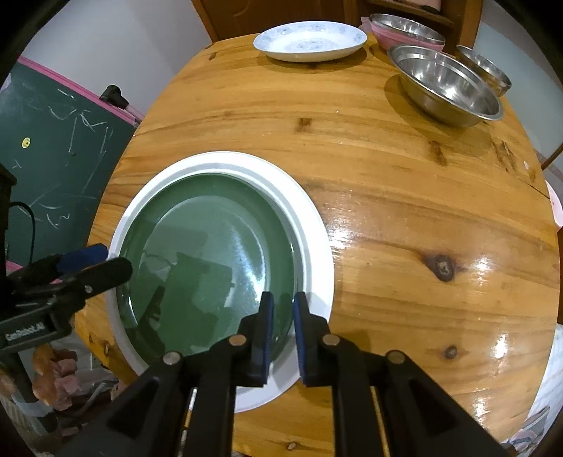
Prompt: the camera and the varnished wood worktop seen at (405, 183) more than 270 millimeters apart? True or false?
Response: false

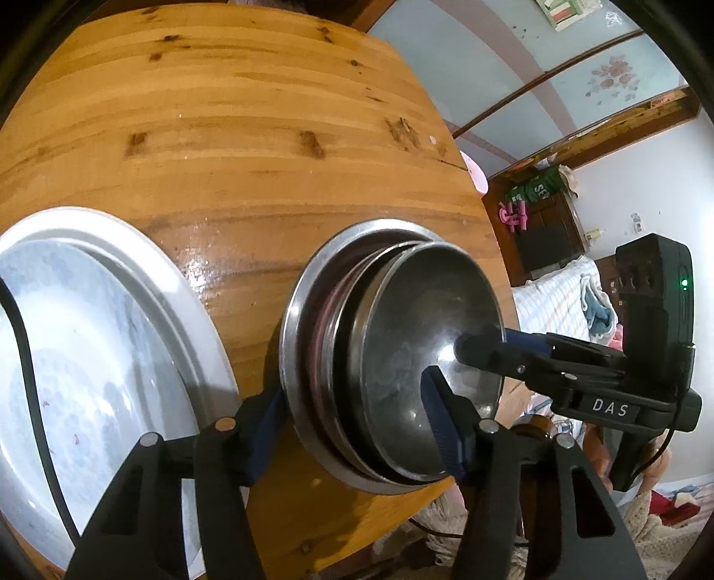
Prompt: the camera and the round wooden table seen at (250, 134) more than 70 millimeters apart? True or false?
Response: true

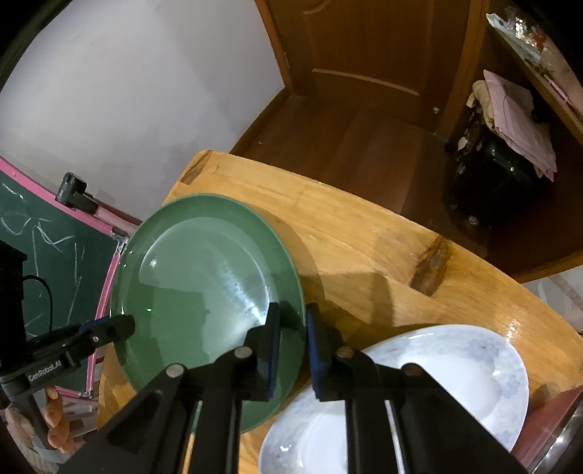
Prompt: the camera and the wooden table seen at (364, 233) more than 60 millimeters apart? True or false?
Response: true

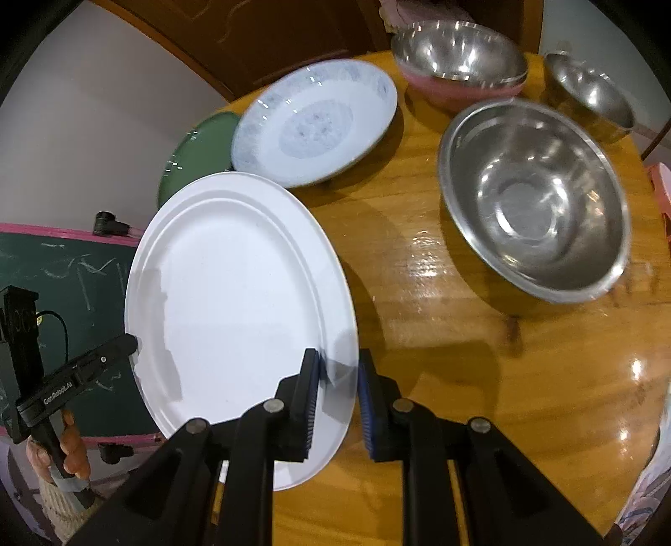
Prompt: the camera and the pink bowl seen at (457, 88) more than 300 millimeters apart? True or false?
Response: false

